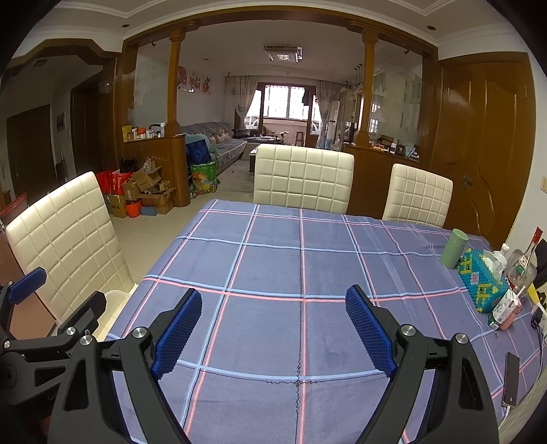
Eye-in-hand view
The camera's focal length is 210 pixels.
> I need to know: is point (224, 277) nearer the camera than point (291, 87) is? True or false?
True.
> Point (147, 209) and point (299, 308): distance? Reply in plain English.
About 238 cm apart.
> What distance separates point (278, 308) from the camera? Reply in plain English.
Its depth is about 37 cm.
> distance point (262, 103) and point (291, 87)
Reply in plain English.
Roughly 92 cm in a straight line.
> Which has the lower depth value, point (335, 78) or point (147, 209)? Reply in plain English.
Point (147, 209) is the nearer one.
> In this picture, how far from the camera is point (262, 103)? Reply in plain English.
Around 495 cm.
> Please estimate how far point (335, 78) lies from point (224, 277). Reply in plain English.
Roughly 572 cm in a straight line.
